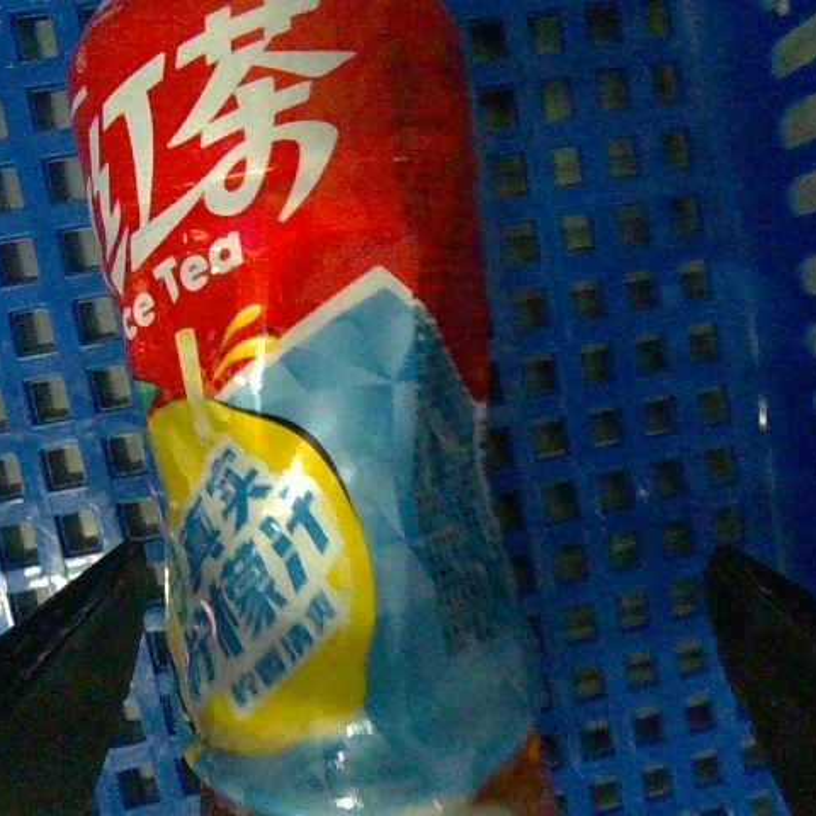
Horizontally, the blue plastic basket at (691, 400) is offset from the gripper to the right.
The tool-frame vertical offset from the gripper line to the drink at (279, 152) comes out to 56 mm up.
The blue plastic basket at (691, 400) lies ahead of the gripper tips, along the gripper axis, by 60 mm.
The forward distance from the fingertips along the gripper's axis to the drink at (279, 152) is 14 mm.
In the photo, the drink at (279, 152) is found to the left of the gripper.
